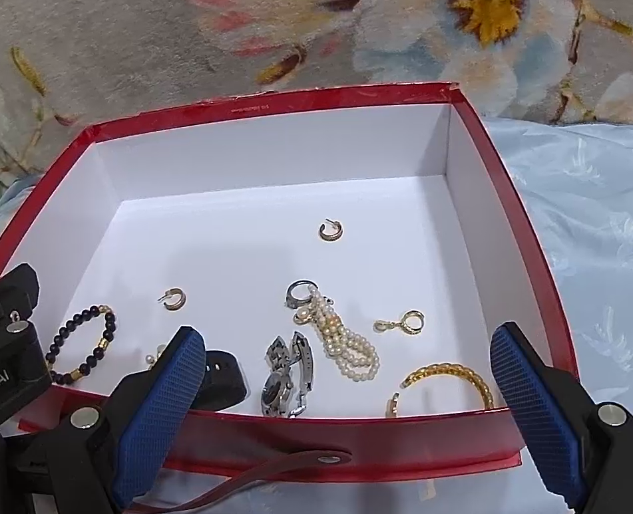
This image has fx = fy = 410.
### The point at column 567, row 375 is how far from the camera?
approx. 80 mm

### Camera distance of the point at column 557, row 357?
approx. 142 mm

### Find how much deeper the point at column 612, row 317 is than the point at column 510, row 434 in this image.
approx. 95 mm

